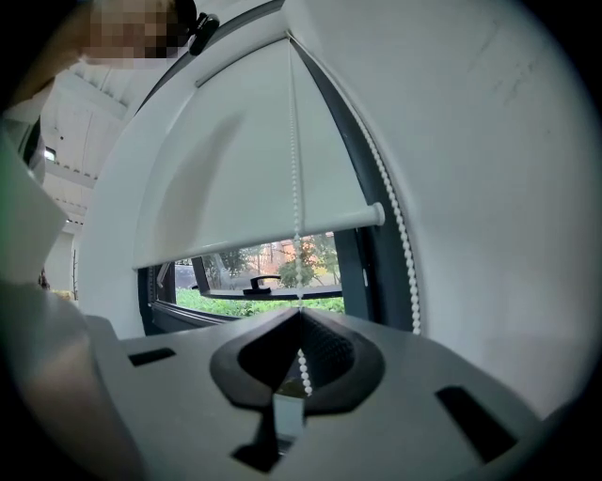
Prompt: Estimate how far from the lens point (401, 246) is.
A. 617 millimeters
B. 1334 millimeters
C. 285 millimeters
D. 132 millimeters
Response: D.

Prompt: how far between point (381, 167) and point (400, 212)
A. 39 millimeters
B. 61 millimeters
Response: B.

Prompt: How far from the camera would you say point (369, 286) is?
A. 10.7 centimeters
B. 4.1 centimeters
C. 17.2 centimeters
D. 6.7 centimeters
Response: C.

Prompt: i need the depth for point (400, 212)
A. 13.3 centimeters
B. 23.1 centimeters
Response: A.

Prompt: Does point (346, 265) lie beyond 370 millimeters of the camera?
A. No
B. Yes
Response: A.

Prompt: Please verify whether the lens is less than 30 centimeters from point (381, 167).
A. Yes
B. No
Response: A.

